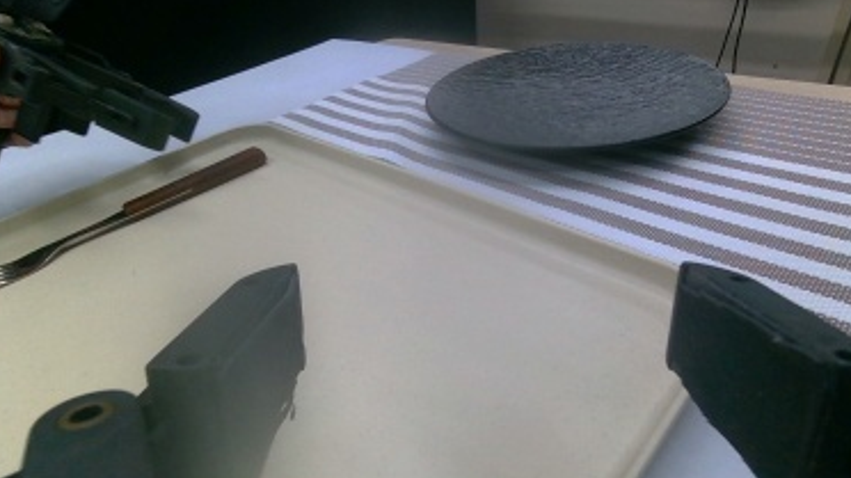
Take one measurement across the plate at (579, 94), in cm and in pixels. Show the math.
Real size: about 20.2 cm
Edges: (426, 97), (728, 97)
Size in the image = 728 - 426 = 302 px
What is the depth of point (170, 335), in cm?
22.3
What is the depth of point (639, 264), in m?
0.210
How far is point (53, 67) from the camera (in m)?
0.277
